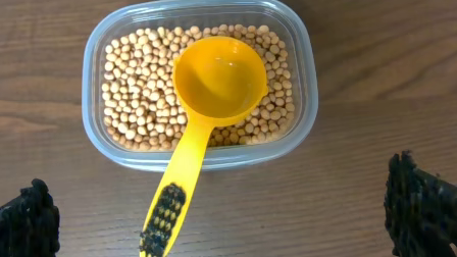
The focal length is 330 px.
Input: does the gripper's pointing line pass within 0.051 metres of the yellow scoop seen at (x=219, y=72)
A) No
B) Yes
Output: B)
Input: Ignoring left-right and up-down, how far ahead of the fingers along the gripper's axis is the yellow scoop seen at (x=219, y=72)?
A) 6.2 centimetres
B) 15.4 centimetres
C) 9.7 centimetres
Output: B)
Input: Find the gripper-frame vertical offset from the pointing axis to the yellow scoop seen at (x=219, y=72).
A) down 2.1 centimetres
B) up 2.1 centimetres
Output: A)
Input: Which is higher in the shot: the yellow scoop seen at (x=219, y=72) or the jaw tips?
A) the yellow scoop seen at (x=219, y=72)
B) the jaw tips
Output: A)
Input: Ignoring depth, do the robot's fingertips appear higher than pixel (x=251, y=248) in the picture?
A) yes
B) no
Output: A)
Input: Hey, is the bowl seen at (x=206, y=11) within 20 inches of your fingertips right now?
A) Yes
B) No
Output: A)
